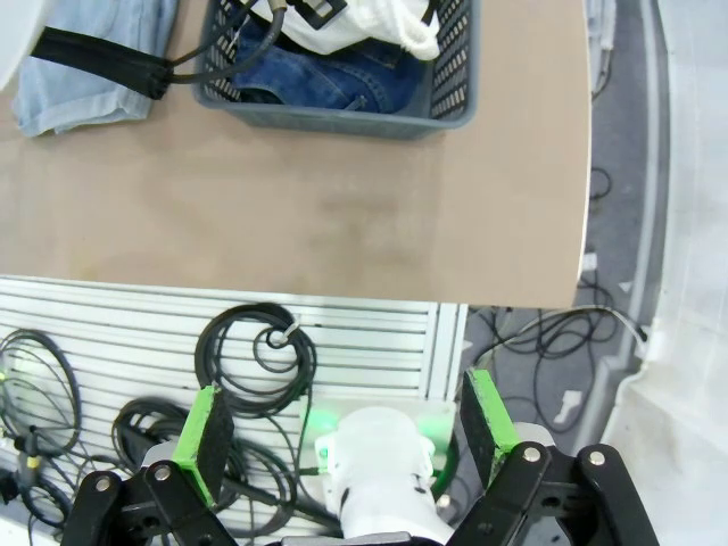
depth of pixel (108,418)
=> Roughly 60.4 cm from the viewpoint.
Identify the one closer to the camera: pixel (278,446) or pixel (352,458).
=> Pretty sure it's pixel (352,458).
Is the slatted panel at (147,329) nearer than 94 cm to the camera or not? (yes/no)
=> Yes
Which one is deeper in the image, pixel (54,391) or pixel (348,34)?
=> Pixel (54,391) is further away.
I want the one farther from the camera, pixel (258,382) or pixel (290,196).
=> Looks like pixel (258,382).
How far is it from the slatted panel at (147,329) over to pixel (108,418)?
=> About 20.0 cm.
